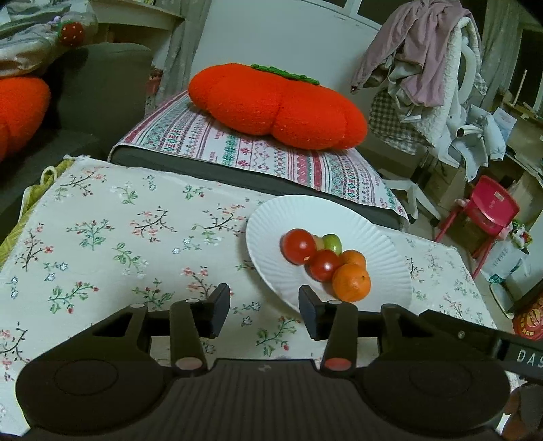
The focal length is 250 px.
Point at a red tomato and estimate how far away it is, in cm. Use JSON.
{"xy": [298, 248], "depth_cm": 26.8}
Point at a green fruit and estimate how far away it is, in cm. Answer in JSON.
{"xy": [332, 242], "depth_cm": 30.7}
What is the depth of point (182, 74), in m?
1.420
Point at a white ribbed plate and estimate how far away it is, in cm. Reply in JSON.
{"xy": [319, 216], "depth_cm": 34.6}
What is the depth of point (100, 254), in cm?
22.3
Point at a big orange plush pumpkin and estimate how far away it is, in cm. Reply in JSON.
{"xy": [302, 114], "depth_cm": 35.9}
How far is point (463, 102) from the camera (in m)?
0.792
